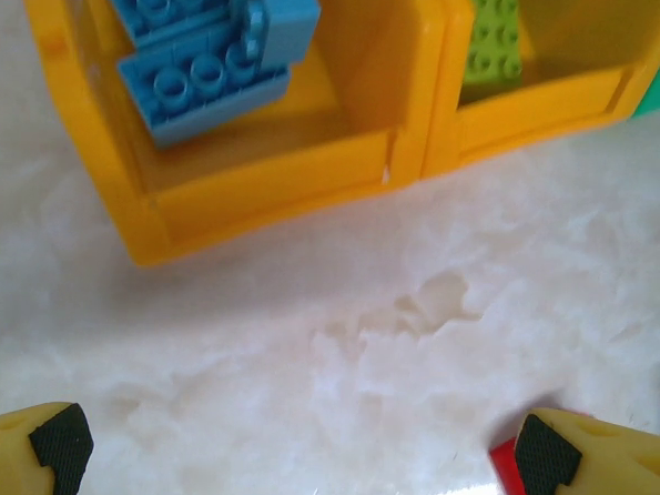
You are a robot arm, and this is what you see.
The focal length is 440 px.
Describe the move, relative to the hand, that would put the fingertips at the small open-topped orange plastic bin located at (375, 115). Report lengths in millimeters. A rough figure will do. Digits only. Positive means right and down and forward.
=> (31, -49, 125)
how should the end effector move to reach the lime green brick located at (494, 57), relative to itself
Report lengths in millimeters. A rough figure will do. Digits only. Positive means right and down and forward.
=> (93, -72, 164)
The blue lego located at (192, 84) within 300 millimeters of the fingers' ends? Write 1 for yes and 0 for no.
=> 1
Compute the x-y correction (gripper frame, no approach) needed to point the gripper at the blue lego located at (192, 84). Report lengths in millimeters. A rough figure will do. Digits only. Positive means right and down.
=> (-44, -62)
